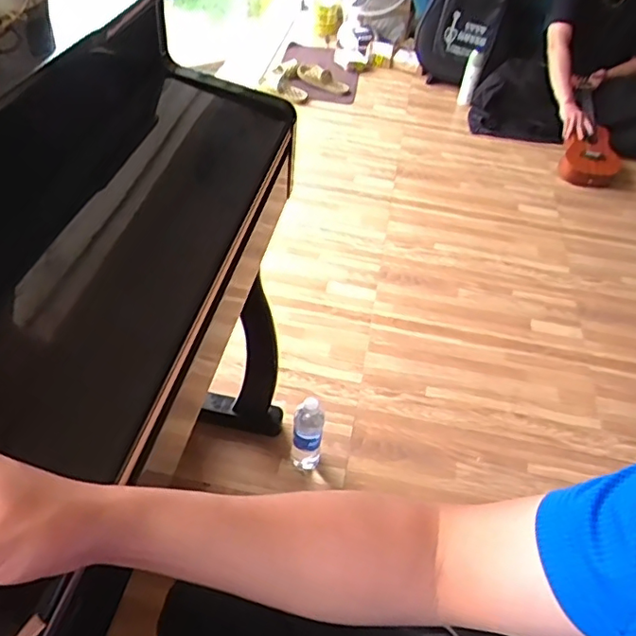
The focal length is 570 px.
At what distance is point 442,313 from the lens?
5.150ft

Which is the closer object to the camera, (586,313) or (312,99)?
(586,313)

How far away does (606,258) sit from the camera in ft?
5.797

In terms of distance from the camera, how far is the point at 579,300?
166.5 cm

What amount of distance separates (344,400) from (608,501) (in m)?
1.045

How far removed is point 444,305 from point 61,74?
110.0 centimetres

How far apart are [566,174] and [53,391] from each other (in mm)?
1784

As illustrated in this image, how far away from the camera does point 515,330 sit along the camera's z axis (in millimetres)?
1549

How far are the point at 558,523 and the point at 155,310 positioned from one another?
988 mm

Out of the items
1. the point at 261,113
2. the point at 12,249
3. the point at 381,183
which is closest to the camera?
the point at 261,113

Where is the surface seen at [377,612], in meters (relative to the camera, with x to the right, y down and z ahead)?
(0.041, 0.203, 0.392)

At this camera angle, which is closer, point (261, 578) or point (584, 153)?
point (261, 578)

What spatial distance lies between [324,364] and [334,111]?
1.157 metres

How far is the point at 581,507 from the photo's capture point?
1.112ft

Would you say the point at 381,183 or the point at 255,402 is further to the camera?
the point at 381,183

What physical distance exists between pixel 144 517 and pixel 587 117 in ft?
7.235

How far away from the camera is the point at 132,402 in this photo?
1.283 meters

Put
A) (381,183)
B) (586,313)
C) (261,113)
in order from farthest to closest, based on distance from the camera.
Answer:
(381,183), (586,313), (261,113)

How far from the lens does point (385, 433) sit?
1.311 metres

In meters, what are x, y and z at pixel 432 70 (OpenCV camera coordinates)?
(0.463, -0.997, 2.289)

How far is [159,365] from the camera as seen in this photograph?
1.271m

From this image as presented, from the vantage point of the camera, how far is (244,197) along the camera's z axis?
963mm

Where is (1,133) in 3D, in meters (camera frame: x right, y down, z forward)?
(-0.507, -0.295, 0.911)
